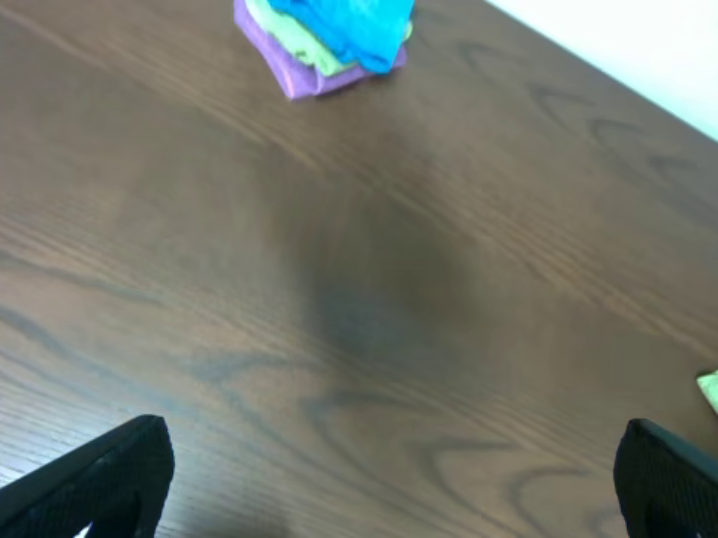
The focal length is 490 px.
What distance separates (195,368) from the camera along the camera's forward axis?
0.410 m

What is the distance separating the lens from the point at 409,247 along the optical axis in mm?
497

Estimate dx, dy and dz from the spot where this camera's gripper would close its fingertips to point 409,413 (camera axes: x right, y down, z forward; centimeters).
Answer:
(4.2, 10.0, 35.4)

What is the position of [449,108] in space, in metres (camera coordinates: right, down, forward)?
(0.107, -0.188, 0.564)

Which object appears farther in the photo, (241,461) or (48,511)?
(241,461)

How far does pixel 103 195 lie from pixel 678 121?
29.50 inches

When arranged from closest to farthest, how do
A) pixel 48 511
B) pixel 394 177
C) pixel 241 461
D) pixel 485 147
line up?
pixel 48 511 → pixel 241 461 → pixel 394 177 → pixel 485 147

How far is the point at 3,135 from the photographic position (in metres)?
0.419

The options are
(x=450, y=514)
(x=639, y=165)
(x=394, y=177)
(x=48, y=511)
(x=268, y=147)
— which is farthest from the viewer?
(x=639, y=165)

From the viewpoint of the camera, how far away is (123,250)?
1.379 ft

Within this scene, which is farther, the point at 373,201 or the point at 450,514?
the point at 373,201

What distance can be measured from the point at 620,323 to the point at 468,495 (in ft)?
0.891

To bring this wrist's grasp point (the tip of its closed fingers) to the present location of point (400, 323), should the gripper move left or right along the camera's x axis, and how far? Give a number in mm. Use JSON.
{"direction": "right", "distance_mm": 35}

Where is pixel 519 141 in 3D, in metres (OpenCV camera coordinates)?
(0.197, -0.156, 0.581)

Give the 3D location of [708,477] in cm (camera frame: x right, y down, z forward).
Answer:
(5.0, 3.0, 6.6)

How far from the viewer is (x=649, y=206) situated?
61.5 centimetres

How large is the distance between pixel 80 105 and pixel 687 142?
0.764 meters

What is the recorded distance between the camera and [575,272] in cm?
54.9

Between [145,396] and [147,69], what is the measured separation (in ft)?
0.992

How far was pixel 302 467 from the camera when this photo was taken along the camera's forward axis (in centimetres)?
41.2

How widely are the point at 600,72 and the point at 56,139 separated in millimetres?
665

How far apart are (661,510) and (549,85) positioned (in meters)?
0.648

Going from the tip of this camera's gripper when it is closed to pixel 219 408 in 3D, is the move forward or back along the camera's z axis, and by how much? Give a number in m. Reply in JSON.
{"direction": "forward", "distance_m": 0.312}

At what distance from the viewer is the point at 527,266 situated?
1.748 feet

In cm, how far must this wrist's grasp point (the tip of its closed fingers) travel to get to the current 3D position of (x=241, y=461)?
34.4

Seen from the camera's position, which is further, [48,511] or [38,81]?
[38,81]

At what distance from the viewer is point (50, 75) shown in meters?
0.443
